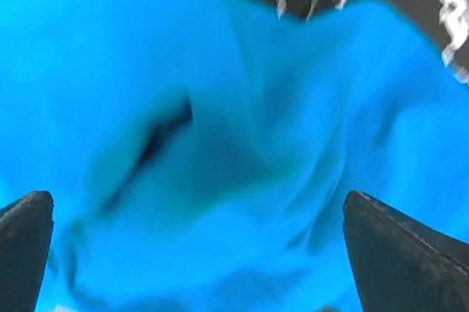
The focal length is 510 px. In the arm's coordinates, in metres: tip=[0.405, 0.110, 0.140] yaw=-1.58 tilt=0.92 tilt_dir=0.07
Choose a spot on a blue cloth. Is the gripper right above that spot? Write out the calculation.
Blue cloth: pixel (198, 238)
Where the gripper would land: (224, 186)
Error right in the image: about -0.007 m
Error up in the image: about -0.018 m
Image right, in the arm's axes = (cos(yaw), sin(yaw)) = (cos(-1.58), sin(-1.58)) = (-0.009, -1.000)
Image up, in the arm's axes = (-sin(yaw), cos(yaw)) = (1.000, -0.009)
Move = error right * image right + error up * image up = -0.007 * (-0.009, -1.000) + (-0.018) * (1.000, -0.009) = (-0.018, 0.007) m
Goal = tip + move = (0.405, 0.110) + (-0.018, 0.007) = (0.387, 0.117) m
Length of the move = sqrt((-0.018)^2 + 0.007^2) = 0.019 m
Lined up (within 0.02 m)? 0.019 < 0.02, so yes
